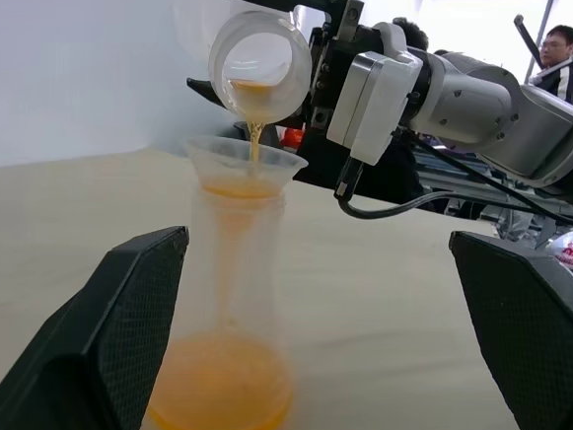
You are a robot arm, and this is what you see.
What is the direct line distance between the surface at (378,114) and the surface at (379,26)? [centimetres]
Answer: 8.1 cm
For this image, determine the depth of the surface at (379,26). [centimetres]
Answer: 22.6 cm
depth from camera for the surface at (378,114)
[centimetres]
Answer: 18.0 cm
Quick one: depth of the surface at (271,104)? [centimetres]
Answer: 19.4 cm
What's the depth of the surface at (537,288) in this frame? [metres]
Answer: 0.067 m
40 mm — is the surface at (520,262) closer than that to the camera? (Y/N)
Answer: N
